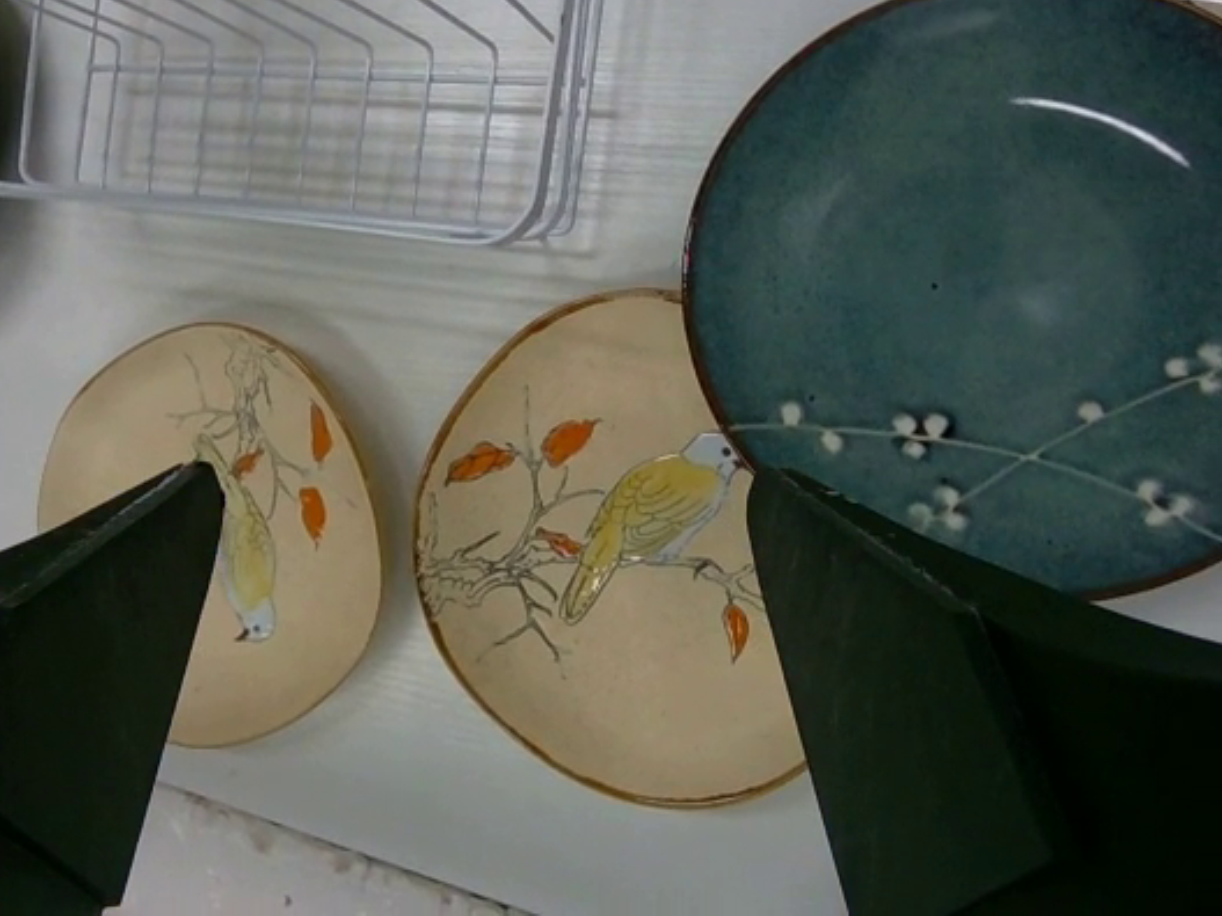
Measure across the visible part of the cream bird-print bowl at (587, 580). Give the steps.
True span: about 19.5 cm
Edges: (541, 318), (634, 799)
Apparent span = sqrt((634 - 541)^2 + (799 - 318)^2) = 490 px
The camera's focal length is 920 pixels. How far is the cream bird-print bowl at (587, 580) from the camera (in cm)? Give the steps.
Depth = focal length * true span / apparent span = 920 * 19.5 / 490 = 36.6 cm
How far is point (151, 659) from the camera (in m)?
0.121
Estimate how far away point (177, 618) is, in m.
0.131
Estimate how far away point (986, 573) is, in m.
0.095
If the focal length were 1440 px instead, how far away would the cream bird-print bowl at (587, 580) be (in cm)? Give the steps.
Depth = focal length * true span / apparent span = 1440 * 19.5 / 490 = 57.3 cm
